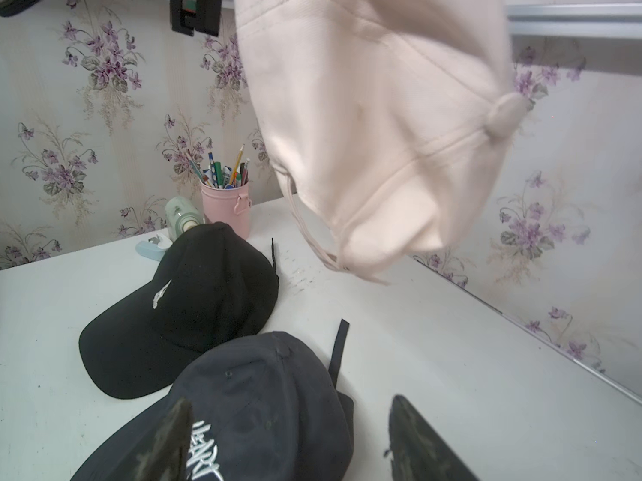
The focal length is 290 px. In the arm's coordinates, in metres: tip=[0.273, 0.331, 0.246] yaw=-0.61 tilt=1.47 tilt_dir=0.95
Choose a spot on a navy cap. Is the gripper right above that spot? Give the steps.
Navy cap: pixel (262, 413)
Spot straight below the gripper: below the image
Gap right in the image ≈ -0.010 m
Gap up in the image ≈ 0.096 m
Image right, in the arm's axes = (cos(yaw), sin(yaw)) = (cos(-0.61), sin(-0.61)) = (0.820, -0.573)
Image up, in the arm's axes = (-sin(yaw), cos(yaw)) = (0.573, 0.820)
Move = gap right × image right + gap up × image up = -0.010 × (0.820, -0.573) + 0.096 × (0.573, 0.820) = (0.047, 0.084) m
Goal = tip + move = (0.273, 0.331) + (0.047, 0.084) = (0.320, 0.415) m
Distance to move = √(0.047² + 0.084²) = 0.096 m
Lined up (within 0.02 m)? 0.096 ≥ 0.02, so no
